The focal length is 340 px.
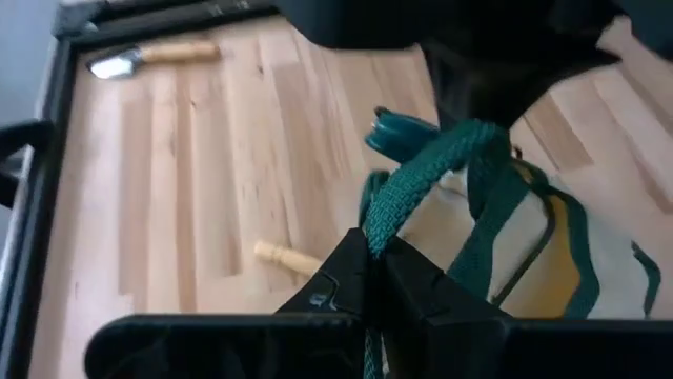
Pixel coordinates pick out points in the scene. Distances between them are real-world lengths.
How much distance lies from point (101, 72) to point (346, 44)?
0.458 m

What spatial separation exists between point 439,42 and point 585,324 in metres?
0.118

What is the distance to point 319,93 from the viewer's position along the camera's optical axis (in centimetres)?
39.6

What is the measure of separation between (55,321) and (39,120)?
0.212 m

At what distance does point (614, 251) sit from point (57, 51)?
2.125ft

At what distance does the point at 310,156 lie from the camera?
358 millimetres

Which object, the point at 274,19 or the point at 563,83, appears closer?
the point at 563,83

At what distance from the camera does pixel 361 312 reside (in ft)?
0.201

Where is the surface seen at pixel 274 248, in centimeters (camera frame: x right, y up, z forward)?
(-5.9, -5.2, 31.5)

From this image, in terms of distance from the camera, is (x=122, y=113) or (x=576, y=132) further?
(x=122, y=113)

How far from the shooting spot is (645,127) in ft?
1.156

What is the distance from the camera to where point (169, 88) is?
410 millimetres

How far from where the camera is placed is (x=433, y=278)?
0.072 meters

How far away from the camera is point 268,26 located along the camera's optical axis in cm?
45.1

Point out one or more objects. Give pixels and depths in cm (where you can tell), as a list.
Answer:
- wooden handle (286, 258): 31.0 cm
- green strap handle (422, 180)

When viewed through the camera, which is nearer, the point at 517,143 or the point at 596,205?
the point at 596,205

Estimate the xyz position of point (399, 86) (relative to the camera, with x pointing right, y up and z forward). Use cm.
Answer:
(7.0, 12.2, 39.3)

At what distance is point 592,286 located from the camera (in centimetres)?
28.3
